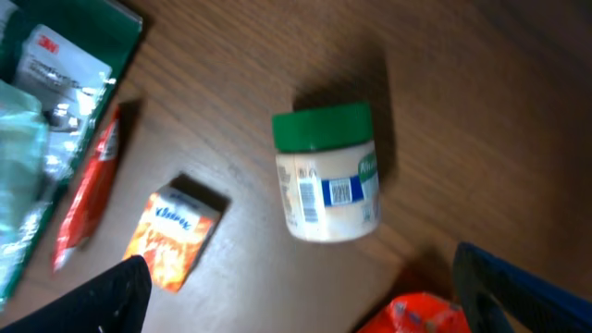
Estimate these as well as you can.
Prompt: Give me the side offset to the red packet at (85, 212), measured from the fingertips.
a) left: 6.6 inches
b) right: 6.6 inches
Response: a

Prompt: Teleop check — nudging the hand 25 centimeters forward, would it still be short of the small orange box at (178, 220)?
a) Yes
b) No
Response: b

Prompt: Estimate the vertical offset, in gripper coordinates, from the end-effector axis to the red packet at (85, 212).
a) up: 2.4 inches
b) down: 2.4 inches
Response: b

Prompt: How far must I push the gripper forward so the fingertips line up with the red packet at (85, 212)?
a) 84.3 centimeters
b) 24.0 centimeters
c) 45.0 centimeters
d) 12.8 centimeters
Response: d

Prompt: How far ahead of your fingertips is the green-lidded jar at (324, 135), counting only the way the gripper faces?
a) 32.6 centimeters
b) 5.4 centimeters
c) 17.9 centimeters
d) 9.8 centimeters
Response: d

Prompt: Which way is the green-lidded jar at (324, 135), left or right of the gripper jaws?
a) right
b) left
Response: a

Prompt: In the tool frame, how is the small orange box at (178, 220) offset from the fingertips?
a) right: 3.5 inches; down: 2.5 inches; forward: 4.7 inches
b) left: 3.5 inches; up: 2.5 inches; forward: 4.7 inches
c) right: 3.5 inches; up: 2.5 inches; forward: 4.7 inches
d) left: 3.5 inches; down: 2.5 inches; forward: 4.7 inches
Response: d

